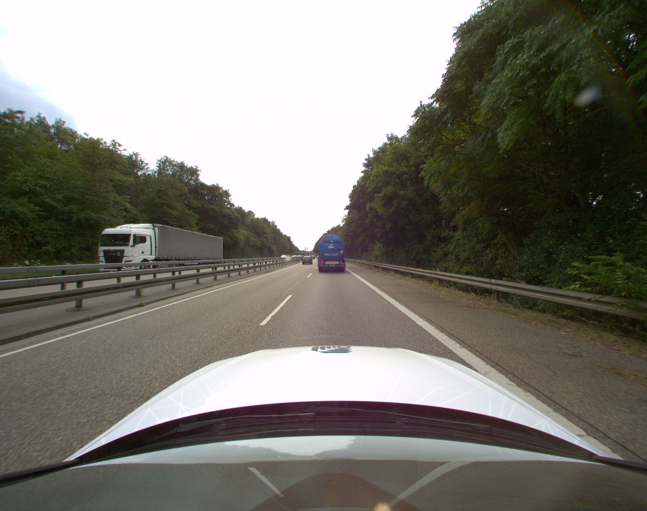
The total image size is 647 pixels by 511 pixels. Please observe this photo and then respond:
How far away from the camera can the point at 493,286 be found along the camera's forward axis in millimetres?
7593

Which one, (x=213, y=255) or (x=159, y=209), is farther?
(x=159, y=209)

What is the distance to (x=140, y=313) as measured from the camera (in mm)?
6686

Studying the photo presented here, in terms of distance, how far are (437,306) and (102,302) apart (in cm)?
1029

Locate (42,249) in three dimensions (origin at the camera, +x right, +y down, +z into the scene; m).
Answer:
(-24.87, -0.39, 21.10)

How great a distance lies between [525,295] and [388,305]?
3527 millimetres

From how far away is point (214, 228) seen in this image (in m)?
48.6

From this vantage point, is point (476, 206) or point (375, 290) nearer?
point (375, 290)

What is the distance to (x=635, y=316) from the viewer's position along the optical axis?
159 inches

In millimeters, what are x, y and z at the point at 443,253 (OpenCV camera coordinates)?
(7939, -70, 16597)

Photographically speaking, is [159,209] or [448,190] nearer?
[448,190]

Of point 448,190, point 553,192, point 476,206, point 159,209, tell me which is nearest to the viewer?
point 553,192

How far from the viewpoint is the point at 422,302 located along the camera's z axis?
7.69m

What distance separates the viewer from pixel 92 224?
23110mm

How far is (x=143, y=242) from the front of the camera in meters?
19.2

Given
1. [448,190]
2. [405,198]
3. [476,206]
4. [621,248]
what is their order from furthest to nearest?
[405,198] → [476,206] → [448,190] → [621,248]

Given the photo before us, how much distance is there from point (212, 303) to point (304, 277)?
9206 millimetres

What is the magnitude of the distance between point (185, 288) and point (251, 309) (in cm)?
607

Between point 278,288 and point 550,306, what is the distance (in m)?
9.61

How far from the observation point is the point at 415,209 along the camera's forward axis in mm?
20375

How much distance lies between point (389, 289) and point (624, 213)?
7788 mm

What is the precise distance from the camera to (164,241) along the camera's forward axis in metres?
21.7

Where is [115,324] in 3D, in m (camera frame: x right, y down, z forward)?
(-4.85, 1.59, 5.54)
